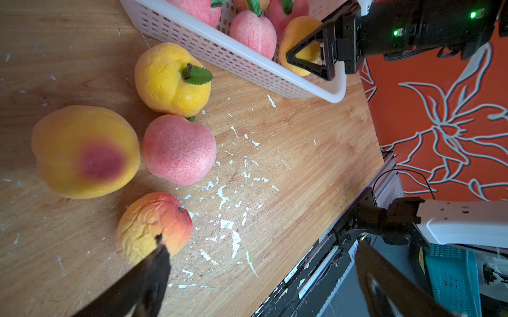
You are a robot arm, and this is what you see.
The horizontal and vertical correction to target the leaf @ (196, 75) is 6.5 centimeters left and 7.2 centimeters up.
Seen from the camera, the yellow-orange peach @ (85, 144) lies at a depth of 14.1 centimeters.
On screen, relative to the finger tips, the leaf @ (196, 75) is higher.
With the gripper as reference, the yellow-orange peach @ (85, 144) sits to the left.
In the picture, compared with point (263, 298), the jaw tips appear higher.
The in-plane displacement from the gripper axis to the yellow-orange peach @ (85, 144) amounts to 13.6 centimeters left and 3.0 centimeters up.
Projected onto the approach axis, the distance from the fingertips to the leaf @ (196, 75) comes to 14.4 centimeters.
